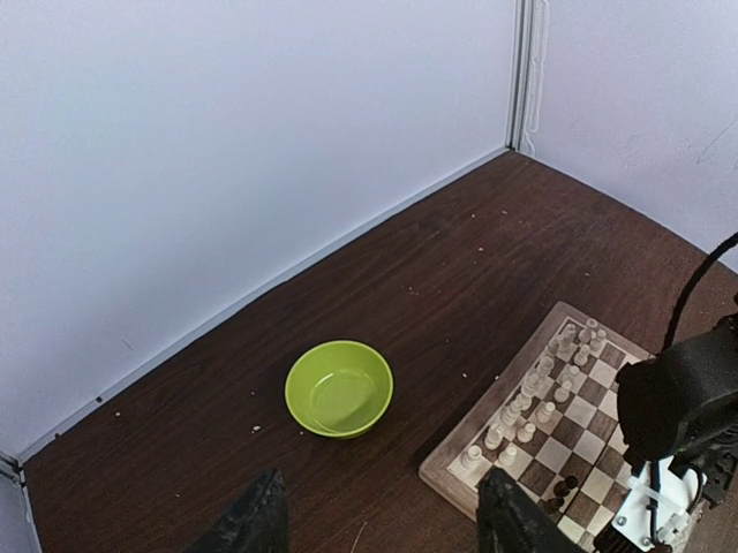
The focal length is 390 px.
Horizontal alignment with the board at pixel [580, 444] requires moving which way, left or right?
From what I can see, right.

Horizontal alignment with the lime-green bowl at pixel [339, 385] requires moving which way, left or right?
From what I can see, left.

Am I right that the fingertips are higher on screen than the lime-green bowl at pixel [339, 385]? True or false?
False.

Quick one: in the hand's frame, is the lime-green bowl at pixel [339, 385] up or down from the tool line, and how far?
Move 0.192 metres down.

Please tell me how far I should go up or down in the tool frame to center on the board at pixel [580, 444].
Move 0.203 metres down.

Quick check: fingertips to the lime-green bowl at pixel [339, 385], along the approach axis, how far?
0.284 metres ahead.

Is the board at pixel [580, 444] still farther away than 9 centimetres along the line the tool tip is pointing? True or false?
True

